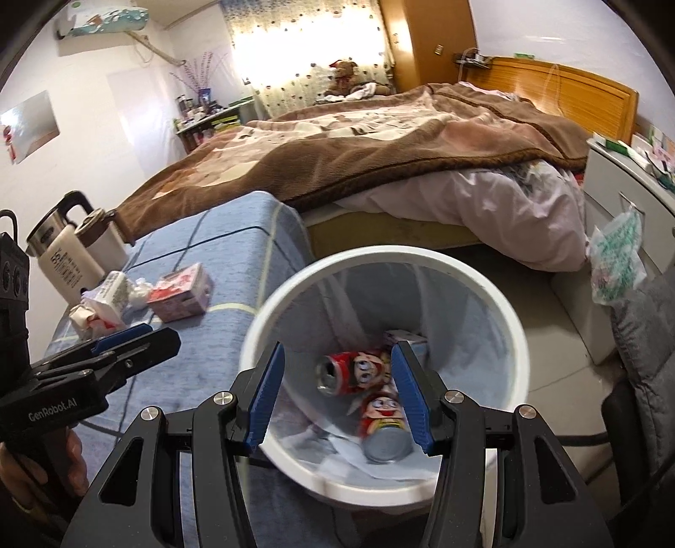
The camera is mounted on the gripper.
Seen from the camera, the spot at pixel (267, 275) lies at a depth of 0.329 m.
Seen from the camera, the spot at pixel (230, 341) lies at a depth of 0.232 m.
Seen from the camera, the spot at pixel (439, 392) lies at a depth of 0.079 m.
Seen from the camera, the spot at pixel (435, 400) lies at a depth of 0.075 m.
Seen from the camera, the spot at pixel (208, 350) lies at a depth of 0.226 m.
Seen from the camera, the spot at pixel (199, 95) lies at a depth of 1.915 m.
